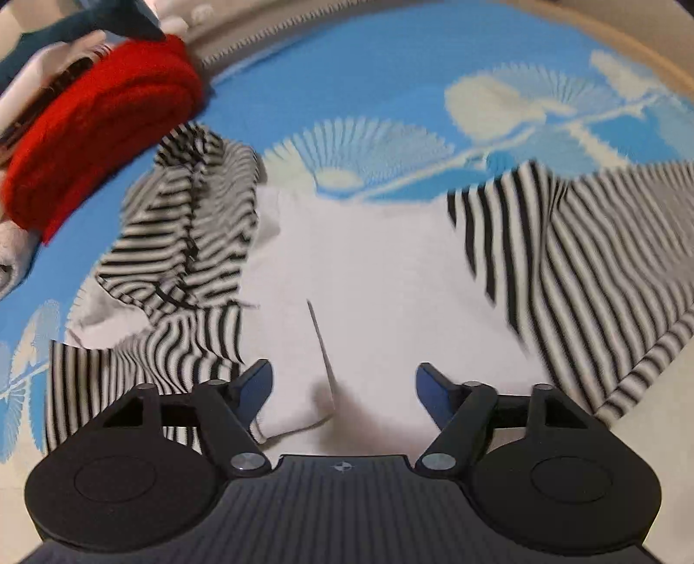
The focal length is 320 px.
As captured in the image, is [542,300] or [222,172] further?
[222,172]

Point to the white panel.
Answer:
(369, 278)

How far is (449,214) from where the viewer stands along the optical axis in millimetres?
243

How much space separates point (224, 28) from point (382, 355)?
3.597 feet

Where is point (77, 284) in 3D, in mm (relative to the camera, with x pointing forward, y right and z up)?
(409, -446, 11)

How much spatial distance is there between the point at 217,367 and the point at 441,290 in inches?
7.18

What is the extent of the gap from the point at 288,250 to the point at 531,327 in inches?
8.01

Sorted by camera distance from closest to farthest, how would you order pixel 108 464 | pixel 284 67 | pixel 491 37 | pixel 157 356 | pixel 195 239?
1. pixel 108 464
2. pixel 157 356
3. pixel 195 239
4. pixel 491 37
5. pixel 284 67

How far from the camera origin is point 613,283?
17.9cm

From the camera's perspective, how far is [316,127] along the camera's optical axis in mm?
383

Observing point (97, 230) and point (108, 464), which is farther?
point (97, 230)

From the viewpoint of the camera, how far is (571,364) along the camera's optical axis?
0.546ft

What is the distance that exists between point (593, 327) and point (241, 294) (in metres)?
0.277

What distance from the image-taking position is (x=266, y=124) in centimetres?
43.3

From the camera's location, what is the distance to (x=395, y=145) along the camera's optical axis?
31.9 cm

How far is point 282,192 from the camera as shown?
320 millimetres

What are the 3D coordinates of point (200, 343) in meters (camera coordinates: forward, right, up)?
(0.260, -0.124, -0.046)

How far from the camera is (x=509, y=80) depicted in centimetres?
33.1
